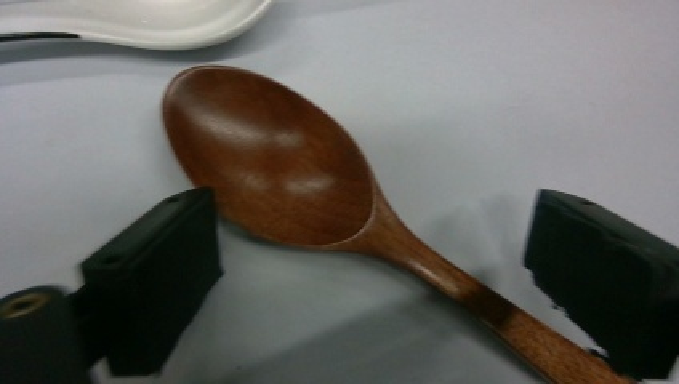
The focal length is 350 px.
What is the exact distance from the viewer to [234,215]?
0.311 ft

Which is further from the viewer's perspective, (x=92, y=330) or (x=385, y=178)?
(x=385, y=178)

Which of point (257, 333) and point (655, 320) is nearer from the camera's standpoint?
point (655, 320)

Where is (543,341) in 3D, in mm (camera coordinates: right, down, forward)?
(55, 40, 93)

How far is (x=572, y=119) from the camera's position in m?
0.134

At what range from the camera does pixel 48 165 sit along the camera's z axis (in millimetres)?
103

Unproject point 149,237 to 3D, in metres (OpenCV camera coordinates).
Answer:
(-0.035, 0.008, 0.063)

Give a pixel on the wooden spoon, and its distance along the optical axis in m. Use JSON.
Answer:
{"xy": [276, 164], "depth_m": 0.099}

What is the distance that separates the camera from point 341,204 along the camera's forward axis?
98 millimetres

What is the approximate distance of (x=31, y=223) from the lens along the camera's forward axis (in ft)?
0.317

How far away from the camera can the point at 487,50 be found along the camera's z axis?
0.468 ft

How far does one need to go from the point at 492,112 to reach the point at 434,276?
7.2 centimetres

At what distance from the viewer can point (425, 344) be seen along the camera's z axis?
0.321 ft

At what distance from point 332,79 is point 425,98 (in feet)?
0.115

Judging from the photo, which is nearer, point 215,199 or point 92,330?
point 92,330

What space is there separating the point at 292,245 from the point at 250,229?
12 millimetres

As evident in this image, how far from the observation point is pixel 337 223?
9.6cm

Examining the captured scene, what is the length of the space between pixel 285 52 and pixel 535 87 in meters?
0.099
